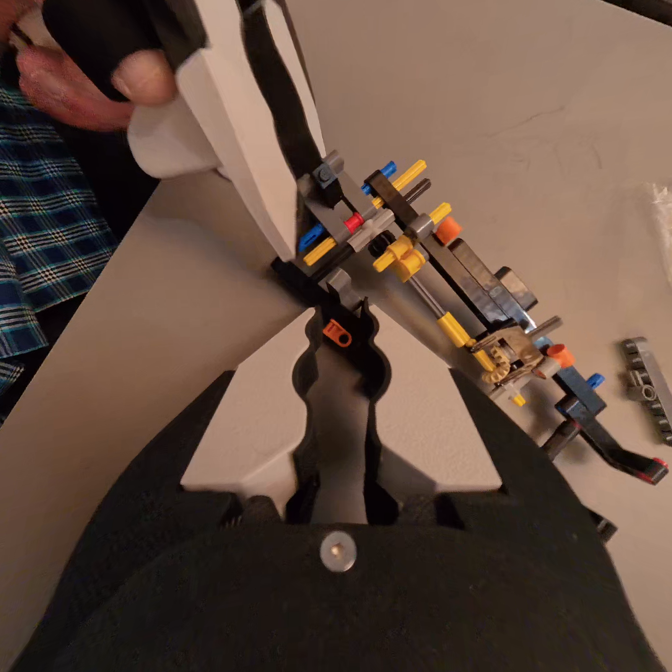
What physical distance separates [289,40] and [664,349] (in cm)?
24.6

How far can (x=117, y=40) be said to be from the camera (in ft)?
0.31

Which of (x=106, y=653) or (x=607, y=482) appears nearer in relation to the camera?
(x=106, y=653)

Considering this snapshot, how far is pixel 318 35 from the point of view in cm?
20.1

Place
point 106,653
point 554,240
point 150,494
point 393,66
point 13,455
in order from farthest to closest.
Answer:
1. point 393,66
2. point 554,240
3. point 13,455
4. point 150,494
5. point 106,653

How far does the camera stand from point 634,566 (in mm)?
138

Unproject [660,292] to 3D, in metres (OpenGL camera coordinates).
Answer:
(0.186, 0.025, -0.173)

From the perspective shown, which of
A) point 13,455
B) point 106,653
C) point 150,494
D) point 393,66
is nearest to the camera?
point 106,653

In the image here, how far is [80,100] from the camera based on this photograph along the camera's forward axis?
125 millimetres

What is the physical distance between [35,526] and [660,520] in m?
0.28

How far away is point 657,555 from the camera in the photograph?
0.14 metres

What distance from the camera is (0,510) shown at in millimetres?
128

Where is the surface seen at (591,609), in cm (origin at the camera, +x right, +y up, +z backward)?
(3.9, -4.1, -4.6)

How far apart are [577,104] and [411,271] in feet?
0.63

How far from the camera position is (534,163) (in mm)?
188

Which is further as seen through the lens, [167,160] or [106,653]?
[167,160]

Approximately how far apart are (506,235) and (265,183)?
14.0 centimetres

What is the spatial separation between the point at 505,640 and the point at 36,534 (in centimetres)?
17.3

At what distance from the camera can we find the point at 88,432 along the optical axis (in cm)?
13.8

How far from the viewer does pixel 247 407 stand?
8.1 centimetres

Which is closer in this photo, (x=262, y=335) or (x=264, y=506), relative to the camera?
(x=264, y=506)

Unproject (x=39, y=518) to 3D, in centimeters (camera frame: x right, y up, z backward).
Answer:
(-12.2, -7.5, -12.9)

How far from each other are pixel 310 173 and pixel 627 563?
0.770 ft
